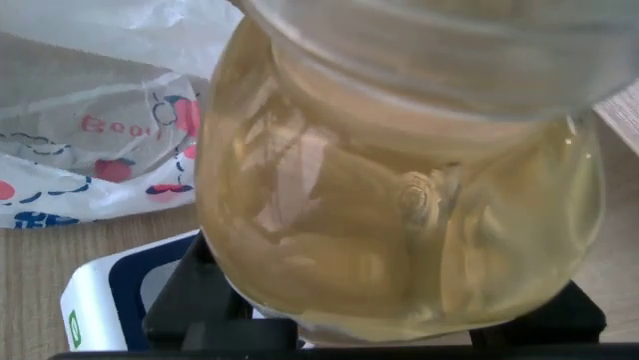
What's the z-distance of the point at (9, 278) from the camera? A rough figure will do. 178 mm.
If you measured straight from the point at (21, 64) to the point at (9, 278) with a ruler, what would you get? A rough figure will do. 173 mm.
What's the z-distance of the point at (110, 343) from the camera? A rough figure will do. 142 mm.
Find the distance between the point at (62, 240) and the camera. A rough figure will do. 202 mm.
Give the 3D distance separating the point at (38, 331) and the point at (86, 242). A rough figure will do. 55 mm.
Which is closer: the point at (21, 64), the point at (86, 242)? The point at (86, 242).
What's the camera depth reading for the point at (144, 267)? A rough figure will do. 166 mm.
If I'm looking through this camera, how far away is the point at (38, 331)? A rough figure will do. 172 mm.
